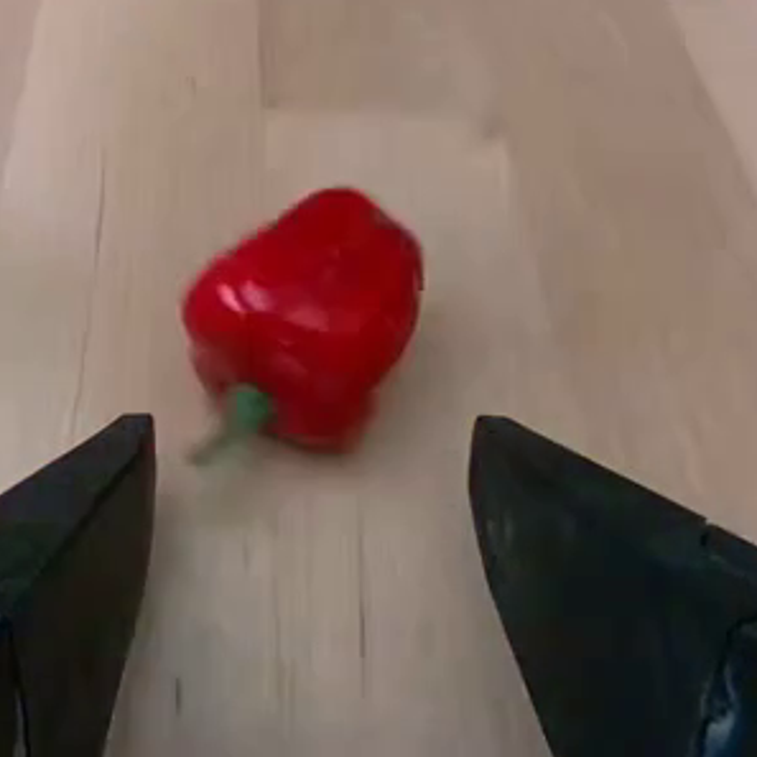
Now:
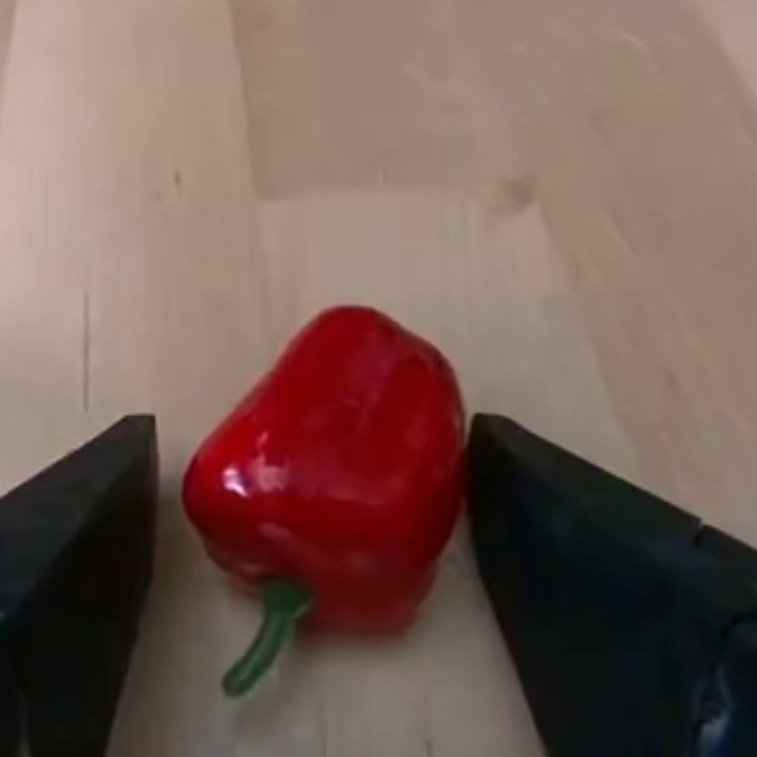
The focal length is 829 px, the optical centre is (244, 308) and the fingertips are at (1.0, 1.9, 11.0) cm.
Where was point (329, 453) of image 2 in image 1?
[306, 290]
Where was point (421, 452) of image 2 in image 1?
[381, 302]
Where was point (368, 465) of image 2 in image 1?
[337, 304]
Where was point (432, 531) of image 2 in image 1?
[378, 365]
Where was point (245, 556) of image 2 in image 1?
[225, 359]
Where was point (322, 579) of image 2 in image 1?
[285, 388]
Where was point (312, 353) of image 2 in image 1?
[305, 214]
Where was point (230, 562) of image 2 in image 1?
[212, 365]
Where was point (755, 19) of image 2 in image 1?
[718, 20]
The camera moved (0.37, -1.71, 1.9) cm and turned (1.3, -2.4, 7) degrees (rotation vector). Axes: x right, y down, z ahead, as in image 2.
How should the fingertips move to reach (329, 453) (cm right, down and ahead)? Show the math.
Same point in image 1: (306, 290)
Lens distortion: small
Corrected for the turn = (306, 290) rotated by (-1.3, 2.4, -7) degrees = (339, 299)
Parallax in y = 299 − 453 = -154 px
Pixels from centre = 299 − 308 = -9 px
Depth = (focal length × move down − pixels from centre × move ahead) ÷ parallax = (829 × (-1.71) − (-9) × 1.9) ÷ (-154) = (-1417.59 − (-17.1)) ÷ (-154) = -1400.49 ÷ (-154) = 9.1 cm
Right of the camera = (x − centre x) × depth ÷ focal length = (329 − 244) × 9.1 ÷ 829 = 0.9 cm
Down from the camera = (y − centre y) × depth ÷ focal length = (453 − 308) × 9.1 ÷ 829 = 1.6 cm
From the fingertips = (right, down, depth) − fingertips = (0.9, 1.6, 9.1) − (1.0, 1.9, 11.0) = (-0.1, -0.3, -1.9) cm
Is that point where the fingertips would close? yes
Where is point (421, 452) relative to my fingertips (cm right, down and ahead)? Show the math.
Same point in image 1: (381, 302)
Lens distortion: small
Corrected for the turn = (381, 302) rotated by (-1.3, 2.4, -7) degrees = (416, 302)
Parallax in y = 302 − 452 = -150 px
Pixels from centre = 302 − 308 = -6 px
Depth = (focal length × move down − pixels from centre × move ahead) ÷ parallax = (829 × (-1.71) − (-6) × 1.9) ÷ (-150) = (-1417.59 − (-11.4)) ÷ (-150) = -1406.19 ÷ (-150) = 9.4 cm
Right of the camera = (x − centre x) × depth ÷ focal length = (421 − 244) × 9.4 ÷ 829 = 2.0 cm
Down from the camera = (y − centre y) × depth ÷ focal length = (452 − 308) × 9.4 ÷ 829 = 1.6 cm
From the fingertips = (right, down, depth) − fingertips = (2.0, 1.6, 9.4) − (1.0, 1.9, 11.0) = (1.0, -0.3, -1.6) cm
Is that point where the fingertips would close? yes
